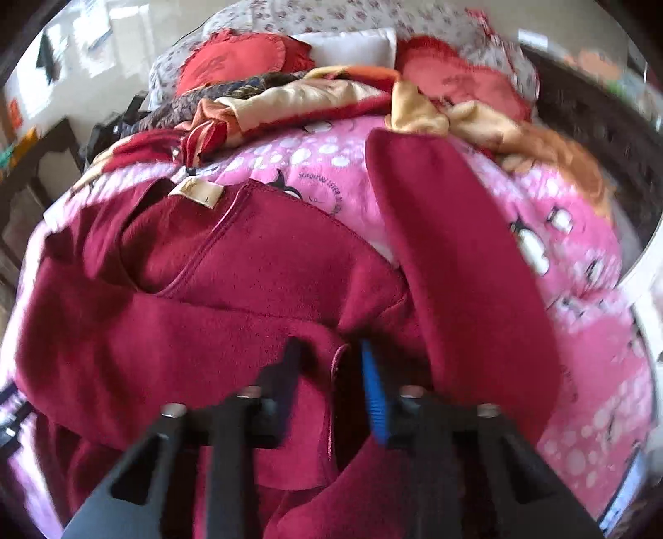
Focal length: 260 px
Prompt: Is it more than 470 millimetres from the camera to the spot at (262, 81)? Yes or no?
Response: no

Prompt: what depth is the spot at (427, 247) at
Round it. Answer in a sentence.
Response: The camera sees the spot at (427, 247) at a depth of 13 centimetres.

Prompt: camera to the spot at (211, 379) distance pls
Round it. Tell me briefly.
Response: The spot at (211, 379) sits 10 centimetres from the camera.

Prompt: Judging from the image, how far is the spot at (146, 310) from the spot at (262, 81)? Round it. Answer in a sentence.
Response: The direct distance between the spot at (146, 310) and the spot at (262, 81) works out to 27 centimetres.

